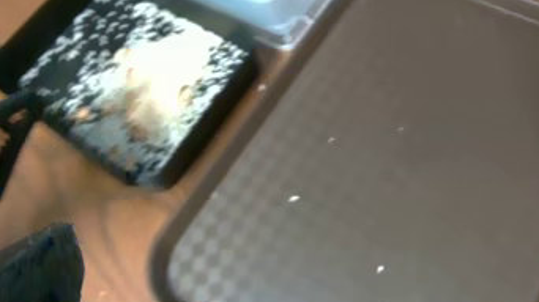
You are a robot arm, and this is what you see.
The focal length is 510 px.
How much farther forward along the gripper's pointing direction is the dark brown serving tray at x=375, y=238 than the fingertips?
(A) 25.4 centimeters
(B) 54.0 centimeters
(A) 25.4 centimeters

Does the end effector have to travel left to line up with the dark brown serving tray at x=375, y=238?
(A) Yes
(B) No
(B) No

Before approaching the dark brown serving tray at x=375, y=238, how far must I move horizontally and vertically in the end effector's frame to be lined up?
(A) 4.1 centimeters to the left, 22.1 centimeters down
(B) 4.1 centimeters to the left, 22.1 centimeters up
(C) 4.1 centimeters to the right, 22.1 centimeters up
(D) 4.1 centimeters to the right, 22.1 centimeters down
(D) 4.1 centimeters to the right, 22.1 centimeters down

